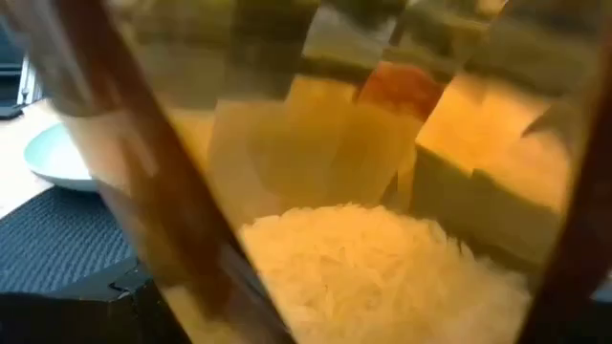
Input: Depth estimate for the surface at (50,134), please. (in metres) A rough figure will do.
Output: 0.30
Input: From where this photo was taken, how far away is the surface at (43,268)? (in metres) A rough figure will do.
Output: 0.19
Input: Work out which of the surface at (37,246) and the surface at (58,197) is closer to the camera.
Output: surface at (37,246)
